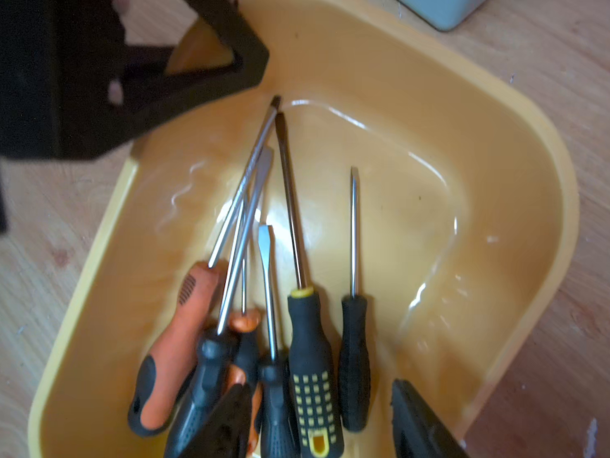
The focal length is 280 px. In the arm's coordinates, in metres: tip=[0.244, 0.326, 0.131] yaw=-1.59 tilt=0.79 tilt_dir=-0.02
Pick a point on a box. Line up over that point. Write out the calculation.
Box: pixel (554, 177)
Spot straight below the gripper: (322, 377)
Offset right in the picture ≈ 0.082 m
Offset up in the picture ≈ 0.070 m
Picture right, in the arm's axes = (cos(yaw), sin(yaw)) = (cos(-1.59), sin(-1.59)) = (-0.019, -1.000)
Picture up, in the arm's axes = (-sin(yaw), cos(yaw)) = (1.000, -0.019)
Move = offset right × picture right + offset up × picture up = 0.082 × (-0.019, -1.000) + 0.070 × (1.000, -0.019) = (0.068, -0.083) m
Goal = tip + move = (0.244, 0.326) + (0.068, -0.083) = (0.312, 0.243) m
Length of the move = √(0.068² + (-0.083)²) = 0.107 m
Lined up before moving (within 0.02 m)? 0.107 ≥ 0.02, so no
